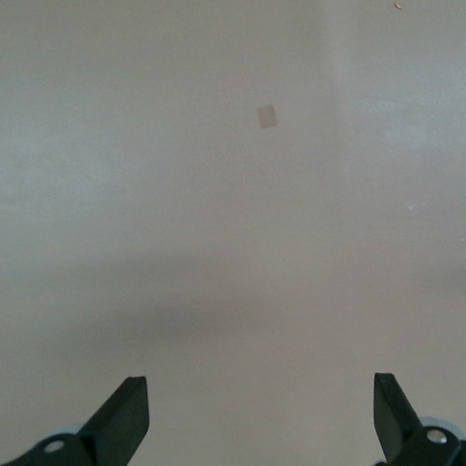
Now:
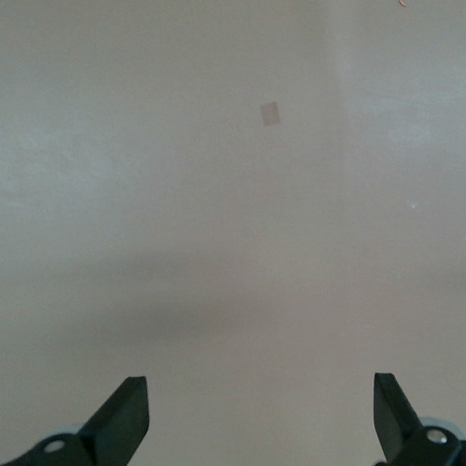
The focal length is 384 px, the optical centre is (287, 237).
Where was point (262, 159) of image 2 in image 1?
[259, 161]
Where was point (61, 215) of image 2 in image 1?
[60, 219]
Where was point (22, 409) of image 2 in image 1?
[22, 412]
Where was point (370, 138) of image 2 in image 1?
[367, 140]
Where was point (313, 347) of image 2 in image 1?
[312, 348]
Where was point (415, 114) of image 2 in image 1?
[411, 115]
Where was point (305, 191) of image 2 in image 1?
[303, 192]
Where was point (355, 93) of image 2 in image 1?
[352, 95]
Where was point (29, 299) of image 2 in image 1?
[28, 303]
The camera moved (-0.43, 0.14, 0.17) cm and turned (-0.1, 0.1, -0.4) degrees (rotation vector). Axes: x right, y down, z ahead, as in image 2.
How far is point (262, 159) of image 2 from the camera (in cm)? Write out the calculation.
Match in image 1: (259, 161)
Lens distortion: small
With the camera's turn undone = (259, 161) rotated by (0.1, -0.1, 0.4) degrees = (259, 160)
Shift in x = 259 - 262 = -3 px, too small to triangulate
Depth ≈ 54.6 cm
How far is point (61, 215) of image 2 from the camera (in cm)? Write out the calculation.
Match in image 1: (60, 219)
Lens distortion: small
With the camera's turn undone = (60, 219) rotated by (0.1, -0.1, 0.4) degrees = (59, 217)
Shift in x = 59 - 61 = -2 px, too small to triangulate
Depth ≈ 55.5 cm
